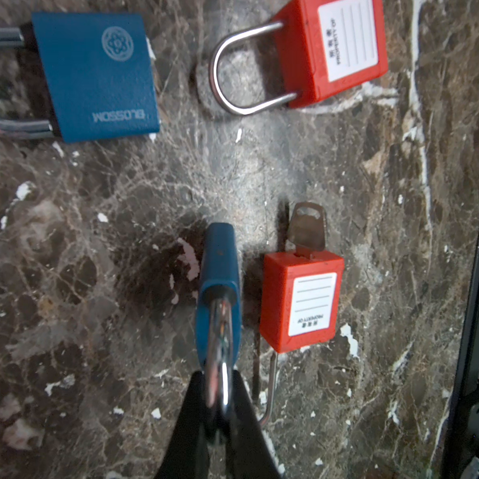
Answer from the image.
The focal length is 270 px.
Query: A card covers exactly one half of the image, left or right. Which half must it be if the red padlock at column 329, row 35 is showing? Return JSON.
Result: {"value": "left"}
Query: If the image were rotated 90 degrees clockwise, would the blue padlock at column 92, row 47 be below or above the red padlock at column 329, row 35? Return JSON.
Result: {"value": "above"}
